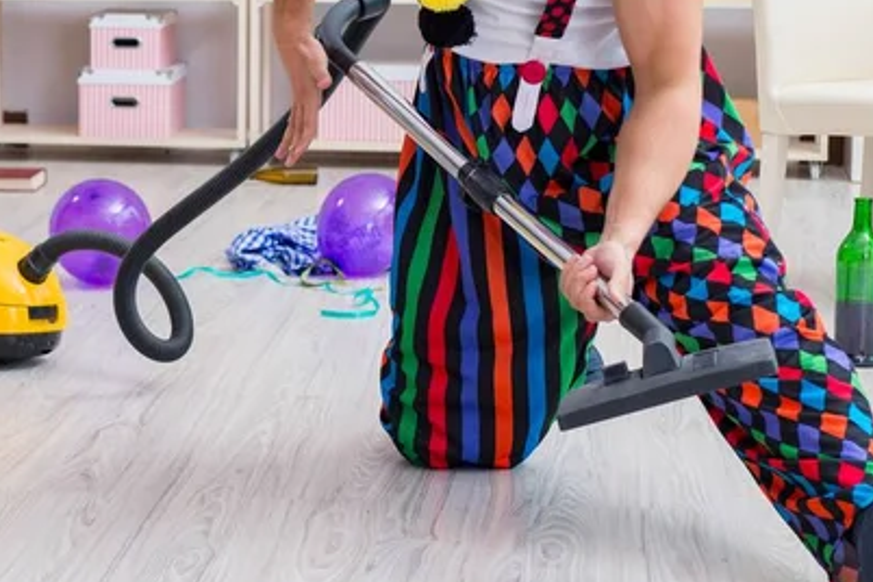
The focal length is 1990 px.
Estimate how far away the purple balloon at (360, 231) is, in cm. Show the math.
Opposite edges: (357, 173), (357, 279)
Real size ≈ 19.5 cm
Size in the image = 279 - 173 = 106 px
Depth = focal length · real size / size in the image = 1990 · 19.5 / 106 = 366.1 cm
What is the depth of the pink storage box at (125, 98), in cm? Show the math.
Opposite edges: (77, 103), (185, 103)
Real size ≈ 28.4 cm
Size in the image = 185 - 77 = 108 px
Depth = focal length · real size / size in the image = 1990 · 28.4 / 108 = 523.3 cm
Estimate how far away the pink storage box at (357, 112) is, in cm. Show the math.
Opposite edges: (317, 145), (419, 66)
Real size ≈ 33.7 cm
Size in the image = √((419 - 317)² + (145 - 66)²) = 129 px
Depth = focal length · real size / size in the image = 1990 · 33.7 / 129 = 519.9 cm
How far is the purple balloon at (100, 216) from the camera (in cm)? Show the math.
Opposite edges: (125, 184), (68, 275)
Real size ≈ 19.7 cm
Size in the image = √((125 - 68)² + (275 - 184)²) = 107 px
Depth = focal length · real size / size in the image = 1990 · 19.7 / 107 = 366.4 cm
